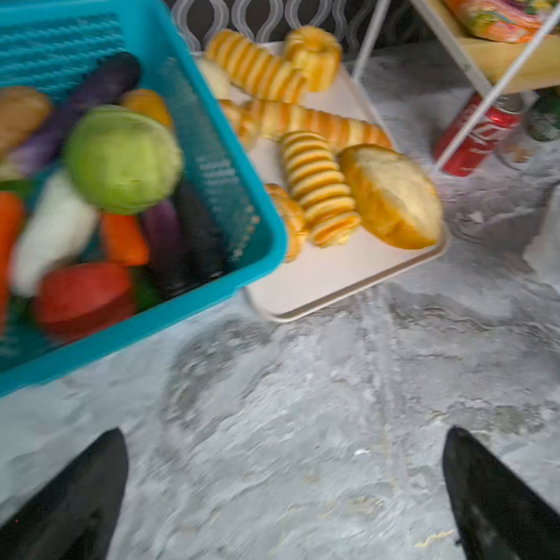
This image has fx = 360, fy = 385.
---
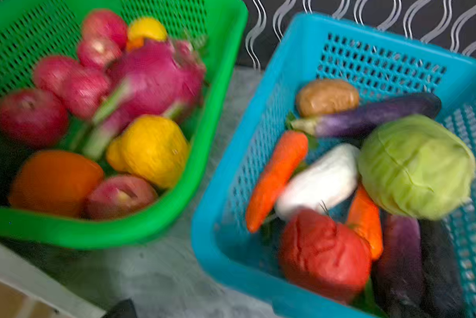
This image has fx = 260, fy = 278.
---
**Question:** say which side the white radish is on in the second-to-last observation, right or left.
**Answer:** left

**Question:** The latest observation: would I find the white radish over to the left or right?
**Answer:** right

